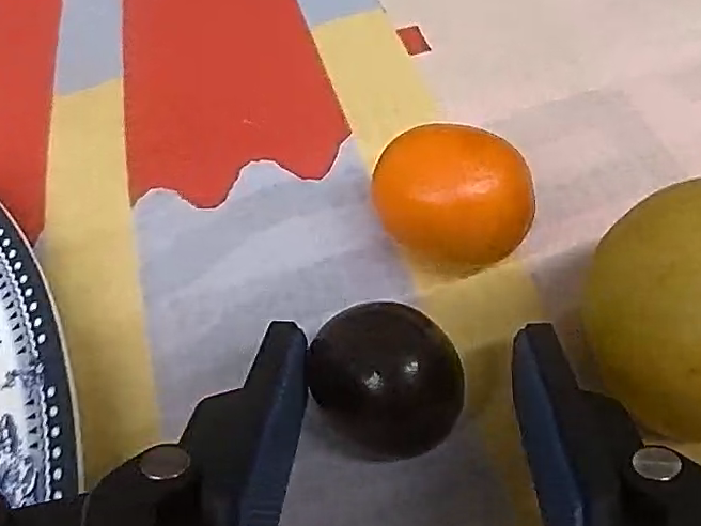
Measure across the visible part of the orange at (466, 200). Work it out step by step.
Physical span ≈ 3.5 cm
Endpoints: (371, 200), (535, 200)
Span in the image = 535 − 371 = 164 px
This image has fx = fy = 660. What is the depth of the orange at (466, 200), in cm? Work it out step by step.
Distance = focal length × physical span / span in the image = 660 × 3.5 / 164 = 14.1 cm
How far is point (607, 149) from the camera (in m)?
0.173
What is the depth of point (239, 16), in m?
0.210
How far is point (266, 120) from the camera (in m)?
0.179
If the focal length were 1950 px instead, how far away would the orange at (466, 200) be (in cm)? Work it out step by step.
Distance = focal length × physical span / span in the image = 1950 × 3.5 / 164 = 41.6 cm
